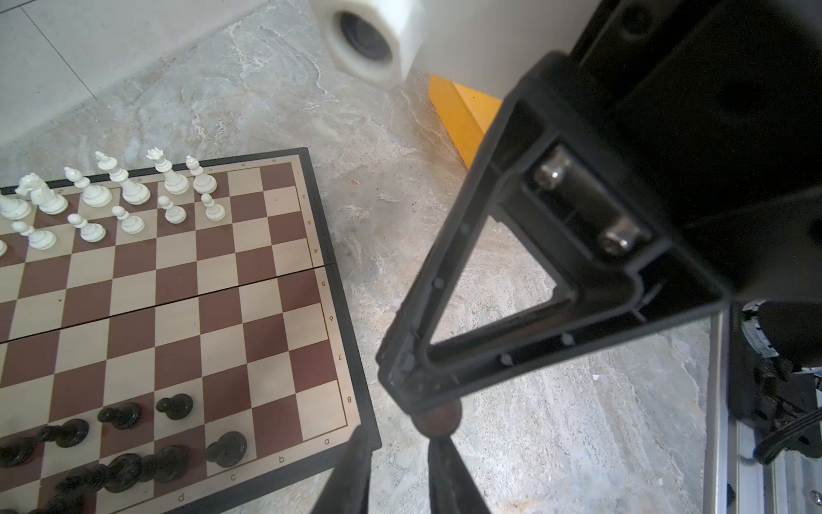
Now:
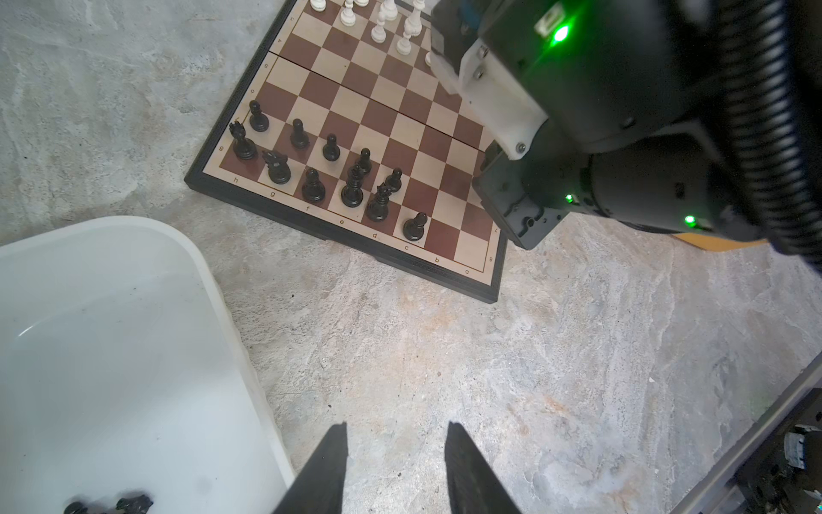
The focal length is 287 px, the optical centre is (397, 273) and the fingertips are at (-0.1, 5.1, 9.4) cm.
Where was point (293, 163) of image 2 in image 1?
[20, 492]
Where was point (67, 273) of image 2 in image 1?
out of view
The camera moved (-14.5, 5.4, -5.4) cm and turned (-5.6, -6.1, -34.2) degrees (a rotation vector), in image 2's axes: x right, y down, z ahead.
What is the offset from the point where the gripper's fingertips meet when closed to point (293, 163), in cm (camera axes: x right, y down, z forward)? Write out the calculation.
Same point in image 1: (20, 492)
Lens distortion: small
Without the rotation = (20, 492) rotated by (5.6, 6.1, 34.2) degrees = (62, 230)
Parallax in x = 62 - 293 = -231 px
Pixels from centre = 62 - 397 = -335 px
Depth = (focal length * move right - pixels from centre * move ahead) / parallax = (287 * (-14.5) - (-335) * (-5.4)) / (-231) = (-4161.5 - 1809) / (-231) = -5970.5 / (-231) = 25.8 cm
Right of the camera ≈ -9.3 cm
Down from the camera ≈ -9.2 cm
Offset = (right, down, depth) - fingertips = (-9.3, -9.2, 25.8) - (-0.1, 5.1, 9.4) = (-9.2, -14.3, 16.4) cm
Between the fingers? no
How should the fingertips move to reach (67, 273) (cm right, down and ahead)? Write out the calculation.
Same point in image 1: out of view, so can't triangulate
Depth by eye ≈ 18.8 cm
Right of the camera = (x - centre x) * depth / focal length = (67 - 397) * 18.8 / 287 = -21.6 cm
Down from the camera = (y - centre y) * depth / focal length = (273 - 273) * 18.8 / 287 = 0.0 cm
Offset = (right, down, depth) - fingertips = (-21.6, 0.0, 18.8) - (-0.1, 5.1, 9.4) = (-21.5, -5.1, 9.4) cm
Between the fingers? no
